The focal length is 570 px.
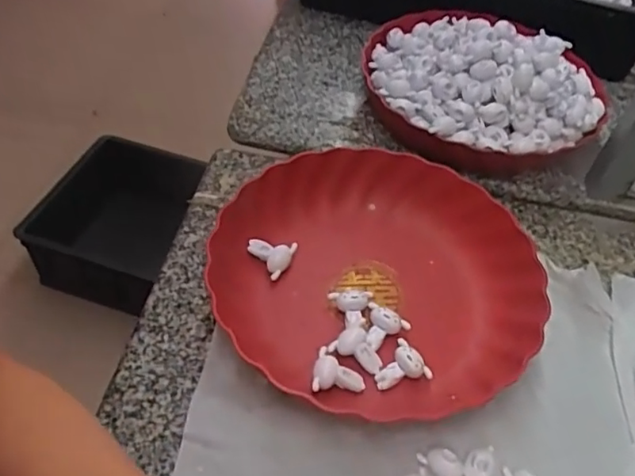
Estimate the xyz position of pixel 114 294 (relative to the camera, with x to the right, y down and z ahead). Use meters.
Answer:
(-0.451, 0.125, 1.266)

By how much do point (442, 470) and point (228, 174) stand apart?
12.58 inches

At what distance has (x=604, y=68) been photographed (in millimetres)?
697

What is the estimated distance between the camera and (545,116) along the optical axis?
54.9cm

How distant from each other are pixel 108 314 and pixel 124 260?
0.673ft

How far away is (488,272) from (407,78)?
21.5 cm

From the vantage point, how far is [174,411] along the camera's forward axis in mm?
381

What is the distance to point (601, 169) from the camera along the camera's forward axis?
0.536 m

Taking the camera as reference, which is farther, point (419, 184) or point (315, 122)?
point (315, 122)

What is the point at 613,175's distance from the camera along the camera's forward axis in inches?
20.77

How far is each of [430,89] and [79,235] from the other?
94.5 centimetres

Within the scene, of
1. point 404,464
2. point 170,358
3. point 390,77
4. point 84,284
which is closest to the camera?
point 404,464

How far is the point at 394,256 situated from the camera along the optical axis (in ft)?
1.653

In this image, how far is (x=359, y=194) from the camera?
0.516 m

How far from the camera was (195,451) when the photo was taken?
36.0 centimetres

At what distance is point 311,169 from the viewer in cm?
49.1

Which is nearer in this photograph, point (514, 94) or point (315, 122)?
point (514, 94)

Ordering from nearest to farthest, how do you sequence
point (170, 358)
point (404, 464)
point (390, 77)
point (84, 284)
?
point (404, 464), point (170, 358), point (390, 77), point (84, 284)

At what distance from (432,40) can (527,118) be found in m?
0.136

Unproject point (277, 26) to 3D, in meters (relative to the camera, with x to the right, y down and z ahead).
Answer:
(-0.050, -0.266, 0.718)

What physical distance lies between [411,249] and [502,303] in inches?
3.63

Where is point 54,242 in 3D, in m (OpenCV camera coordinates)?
(-0.567, 0.010, 1.227)

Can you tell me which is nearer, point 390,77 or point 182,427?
point 182,427
